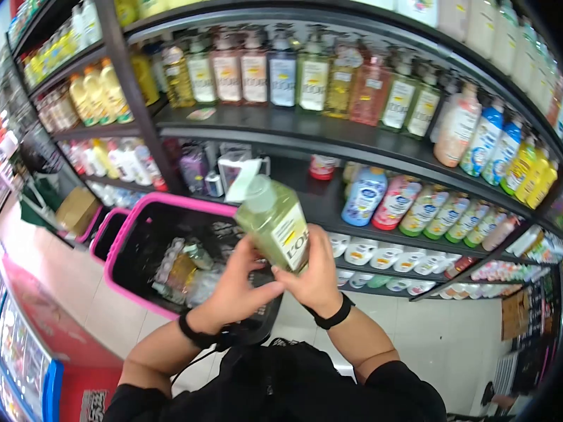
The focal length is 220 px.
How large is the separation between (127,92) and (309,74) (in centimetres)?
47.4

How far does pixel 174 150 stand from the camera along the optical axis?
0.732 meters

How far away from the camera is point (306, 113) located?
0.538 m

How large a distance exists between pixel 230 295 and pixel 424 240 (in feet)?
2.520

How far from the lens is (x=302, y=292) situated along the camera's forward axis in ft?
1.026

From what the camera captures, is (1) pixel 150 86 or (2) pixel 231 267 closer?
(2) pixel 231 267

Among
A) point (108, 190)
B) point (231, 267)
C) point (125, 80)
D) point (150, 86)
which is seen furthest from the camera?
point (108, 190)

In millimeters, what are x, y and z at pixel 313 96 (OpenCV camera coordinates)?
(85, -280, 479)

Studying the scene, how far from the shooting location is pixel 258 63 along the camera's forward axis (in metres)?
0.431

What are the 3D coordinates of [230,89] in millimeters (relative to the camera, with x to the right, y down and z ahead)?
(-127, -320, 494)

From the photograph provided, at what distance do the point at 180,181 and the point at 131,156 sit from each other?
244 mm

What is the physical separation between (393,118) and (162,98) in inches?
27.28

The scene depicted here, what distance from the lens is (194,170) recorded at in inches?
26.24

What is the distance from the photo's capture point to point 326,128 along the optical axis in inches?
21.46

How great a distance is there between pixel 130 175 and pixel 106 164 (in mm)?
170

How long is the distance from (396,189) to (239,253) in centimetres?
49.6

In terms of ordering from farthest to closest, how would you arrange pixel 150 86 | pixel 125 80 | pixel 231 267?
pixel 150 86 > pixel 125 80 > pixel 231 267

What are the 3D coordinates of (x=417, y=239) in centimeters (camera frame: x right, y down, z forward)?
(53.3, 11.0, 72.0)

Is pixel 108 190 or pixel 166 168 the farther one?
pixel 108 190

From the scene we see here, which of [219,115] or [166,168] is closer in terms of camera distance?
[219,115]

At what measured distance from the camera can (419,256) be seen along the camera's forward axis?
0.859 m

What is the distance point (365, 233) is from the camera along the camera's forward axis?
2.588ft

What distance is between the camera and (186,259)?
0.854 metres
